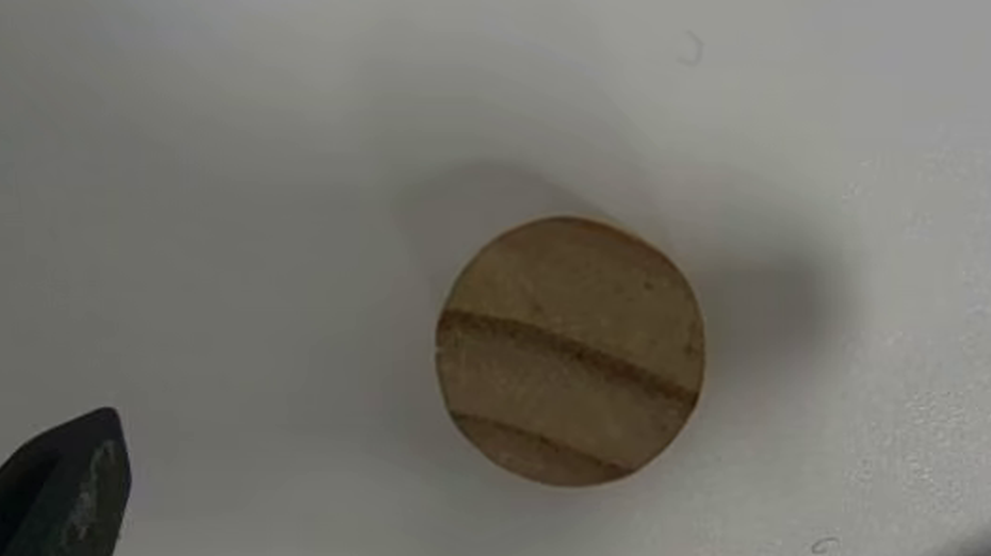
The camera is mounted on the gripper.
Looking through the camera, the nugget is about 151 millimetres away.
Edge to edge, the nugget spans 34 millimetres.
